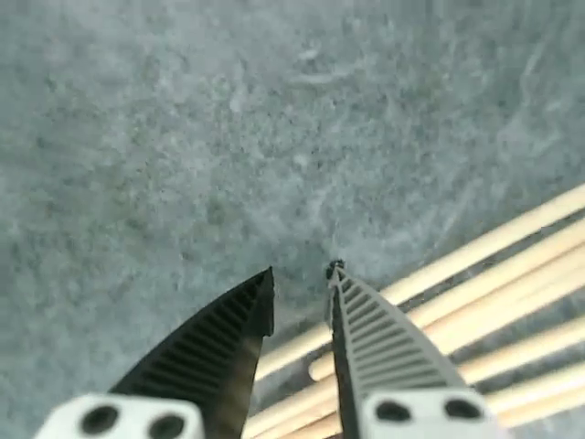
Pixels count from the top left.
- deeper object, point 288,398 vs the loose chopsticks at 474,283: Point 288,398
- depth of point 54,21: 117 millimetres
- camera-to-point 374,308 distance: 108 millimetres
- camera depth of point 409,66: 107 millimetres
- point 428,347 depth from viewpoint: 92 millimetres
